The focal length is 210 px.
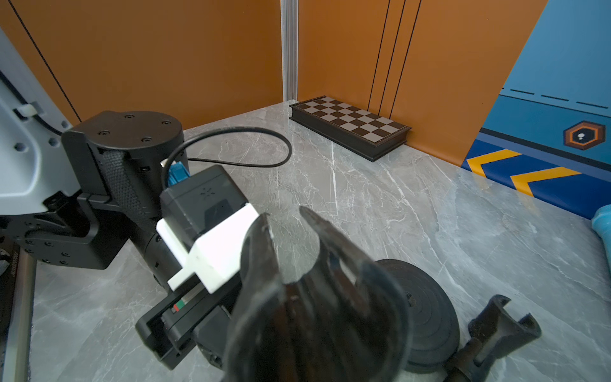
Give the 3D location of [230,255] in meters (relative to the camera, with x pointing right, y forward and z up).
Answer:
(-0.031, 0.097, -0.029)

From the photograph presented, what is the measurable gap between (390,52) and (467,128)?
24.8cm

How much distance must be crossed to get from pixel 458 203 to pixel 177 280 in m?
0.451

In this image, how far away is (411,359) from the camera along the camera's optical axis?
202 millimetres

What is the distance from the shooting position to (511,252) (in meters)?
0.315

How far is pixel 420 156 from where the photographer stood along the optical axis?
515mm

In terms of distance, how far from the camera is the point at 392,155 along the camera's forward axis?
0.516m

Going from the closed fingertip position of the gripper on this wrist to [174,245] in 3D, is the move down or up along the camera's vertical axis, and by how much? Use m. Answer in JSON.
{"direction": "up", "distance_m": 0.022}

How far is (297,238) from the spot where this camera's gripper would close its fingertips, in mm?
234

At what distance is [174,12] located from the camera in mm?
519

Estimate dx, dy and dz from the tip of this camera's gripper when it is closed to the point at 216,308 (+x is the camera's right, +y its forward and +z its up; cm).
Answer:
(-5.2, 3.7, -2.0)

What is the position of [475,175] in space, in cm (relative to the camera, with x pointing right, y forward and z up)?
(38.1, 46.1, 2.3)

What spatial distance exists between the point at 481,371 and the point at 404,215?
20.9cm

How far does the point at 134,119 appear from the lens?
0.163 m

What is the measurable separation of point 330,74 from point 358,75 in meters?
0.105

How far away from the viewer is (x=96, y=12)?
438 millimetres

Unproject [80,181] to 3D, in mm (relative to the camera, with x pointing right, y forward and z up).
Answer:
(-161, 157, 3)

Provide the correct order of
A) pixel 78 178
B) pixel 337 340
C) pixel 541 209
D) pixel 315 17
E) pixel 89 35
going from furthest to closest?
1. pixel 315 17
2. pixel 89 35
3. pixel 541 209
4. pixel 78 178
5. pixel 337 340

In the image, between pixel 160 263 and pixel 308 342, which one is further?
pixel 160 263

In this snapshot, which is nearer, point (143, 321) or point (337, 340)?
point (337, 340)

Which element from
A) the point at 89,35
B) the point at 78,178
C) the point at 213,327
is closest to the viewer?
the point at 213,327

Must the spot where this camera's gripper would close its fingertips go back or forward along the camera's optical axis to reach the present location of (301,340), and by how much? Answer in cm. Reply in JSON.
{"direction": "back", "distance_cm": 2.9}

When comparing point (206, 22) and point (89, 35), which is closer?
point (89, 35)

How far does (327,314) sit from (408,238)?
0.310 meters

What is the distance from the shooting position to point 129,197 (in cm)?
15.2

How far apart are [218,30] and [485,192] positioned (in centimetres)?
74.5

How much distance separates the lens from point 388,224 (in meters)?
0.352
